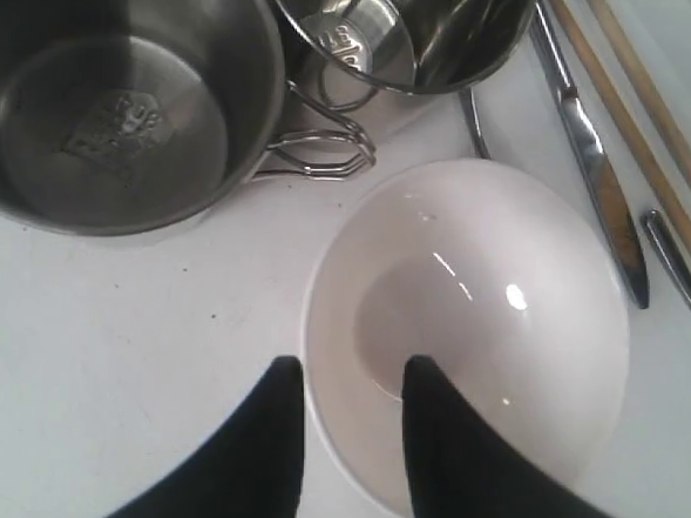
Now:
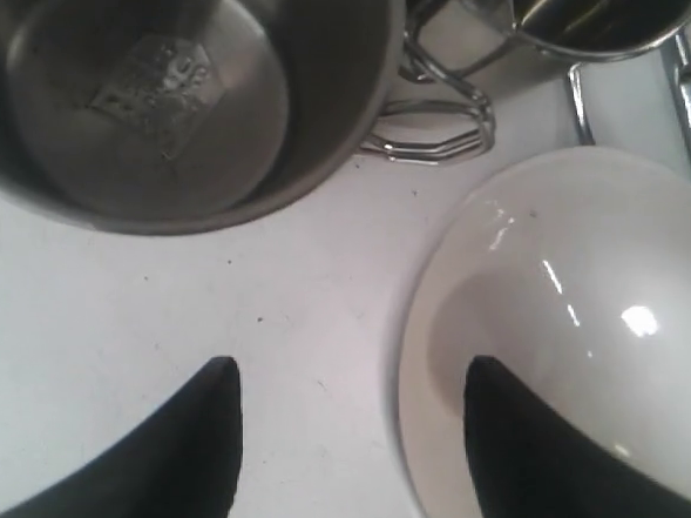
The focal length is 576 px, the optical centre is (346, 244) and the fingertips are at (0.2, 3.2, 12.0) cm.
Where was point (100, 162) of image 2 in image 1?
[74, 194]
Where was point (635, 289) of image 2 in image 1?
[512, 271]
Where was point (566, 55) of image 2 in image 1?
[416, 93]
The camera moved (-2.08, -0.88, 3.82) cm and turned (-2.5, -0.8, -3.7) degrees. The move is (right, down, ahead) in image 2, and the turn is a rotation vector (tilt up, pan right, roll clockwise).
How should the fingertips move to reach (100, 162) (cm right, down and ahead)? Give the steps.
Same point in image 1: (74, 194)
Lens distortion: small
With the camera's turn undone = (74, 194) rotated by (2.5, 0.8, 3.7) degrees = (87, 152)
Disparity in x = 87 - 100 = -13 px
Pixels from centre = 87 - 346 = -259 px
Depth = (focal length * move right - pixels from centre * move ahead) / disparity = (576 * (-2.08) - (-259) * 3.82) / (-13) = (-1198.08 - (-989.38)) / (-13) = -208.7 / (-13) = 16.1 cm
Right of the camera = (x - centre x) * depth / focal length = (100 - 346) * 16.1 / 576 = -6.9 cm
Down from the camera = (y - centre y) * depth / focal length = (162 - 244) * 16.1 / 576 = -2.3 cm
Offset = (right, down, depth) - fingertips = (-6.9, -2.3, 16.1) - (0.2, 3.2, 12.0) = (-7.1, -5.5, 4.1) cm
Would closing now pinch that exact spot? no
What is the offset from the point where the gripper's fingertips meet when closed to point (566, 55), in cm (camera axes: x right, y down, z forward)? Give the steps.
Same point in image 1: (416, 93)
Lens distortion: small
With the camera's turn undone = (416, 93) rotated by (2.5, 0.8, 3.7) degrees = (436, 71)
Disparity in x = 436 - 566 = -130 px
Pixels from centre = 436 - 346 = 90 px
Depth = (focal length * move right - pixels from centre * move ahead) / disparity = (576 * (-2.08) - 90 * 3.82) / (-130) = (-1198.08 - 343.8) / (-130) = -1541.88 / (-130) = 11.9 cm
Right of the camera = (x - centre x) * depth / focal length = (566 - 346) * 11.9 / 576 = 4.5 cm
Down from the camera = (y - centre y) * depth / focal length = (55 - 244) * 11.9 / 576 = -3.9 cm
Offset = (right, down, depth) - fingertips = (4.5, -3.9, 11.9) - (0.2, 3.2, 12.0) = (4.3, -7.1, -0.1) cm
Would closing now pinch that exact spot? no
